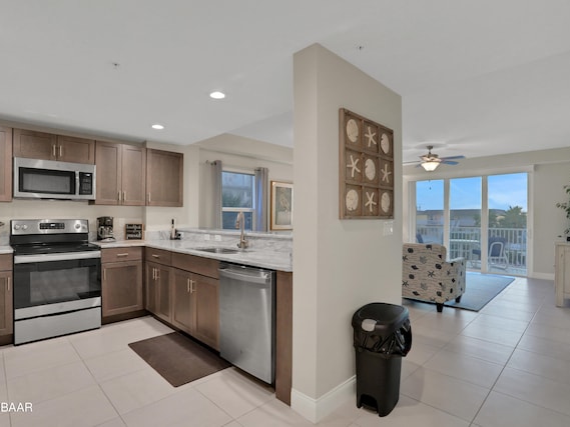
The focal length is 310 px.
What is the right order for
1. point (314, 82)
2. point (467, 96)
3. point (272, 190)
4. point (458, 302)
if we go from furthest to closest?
point (272, 190), point (458, 302), point (467, 96), point (314, 82)

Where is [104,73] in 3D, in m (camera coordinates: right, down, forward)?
(-1.44, -1.12, 2.40)

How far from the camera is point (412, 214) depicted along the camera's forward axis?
335 inches

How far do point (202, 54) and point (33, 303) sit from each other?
119 inches

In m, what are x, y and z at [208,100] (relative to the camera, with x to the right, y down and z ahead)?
(-0.75, -1.12, 3.02)

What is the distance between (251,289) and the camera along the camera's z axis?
2.33 metres

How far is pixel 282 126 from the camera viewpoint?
4533 mm

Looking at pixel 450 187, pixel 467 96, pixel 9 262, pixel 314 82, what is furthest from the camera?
pixel 450 187

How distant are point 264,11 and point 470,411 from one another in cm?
281

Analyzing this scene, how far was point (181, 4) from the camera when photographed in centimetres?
164

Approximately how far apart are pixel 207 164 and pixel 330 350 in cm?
387

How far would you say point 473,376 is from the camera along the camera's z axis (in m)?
2.56

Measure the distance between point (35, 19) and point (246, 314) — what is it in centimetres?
233

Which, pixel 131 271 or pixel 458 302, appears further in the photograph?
pixel 458 302

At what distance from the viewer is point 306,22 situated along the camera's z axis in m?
1.81

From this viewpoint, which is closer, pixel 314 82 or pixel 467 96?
pixel 314 82

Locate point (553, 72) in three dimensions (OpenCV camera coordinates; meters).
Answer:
(2.43, -1.28, 2.91)

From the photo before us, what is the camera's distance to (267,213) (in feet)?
19.7

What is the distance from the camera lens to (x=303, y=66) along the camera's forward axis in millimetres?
2085

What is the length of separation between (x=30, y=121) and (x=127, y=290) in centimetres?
229

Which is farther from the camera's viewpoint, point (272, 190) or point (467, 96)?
point (272, 190)

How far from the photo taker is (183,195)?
472 cm

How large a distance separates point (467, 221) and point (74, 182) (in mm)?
7973
